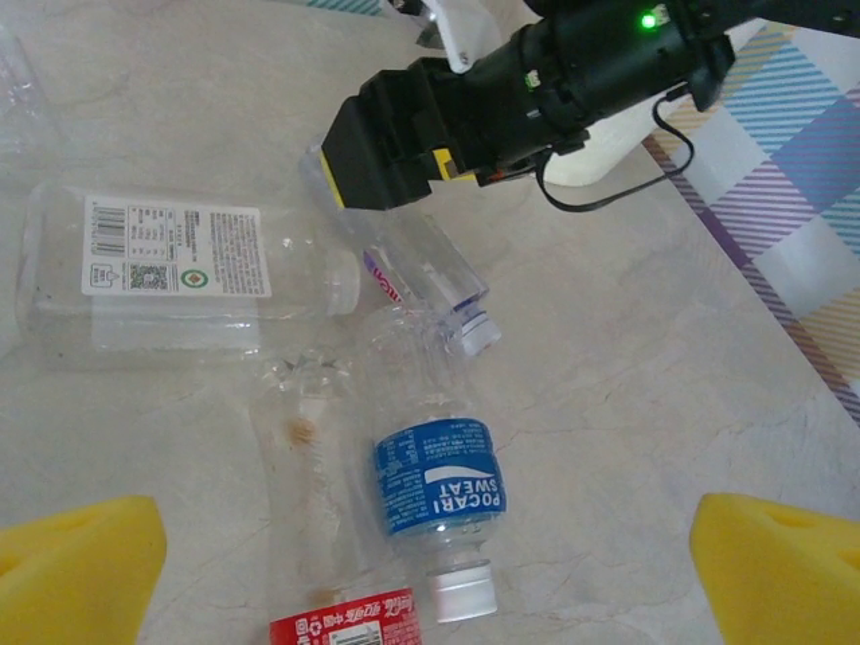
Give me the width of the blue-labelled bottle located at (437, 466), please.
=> 5.9 cm
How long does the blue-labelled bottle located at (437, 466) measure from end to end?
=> 18.3 cm
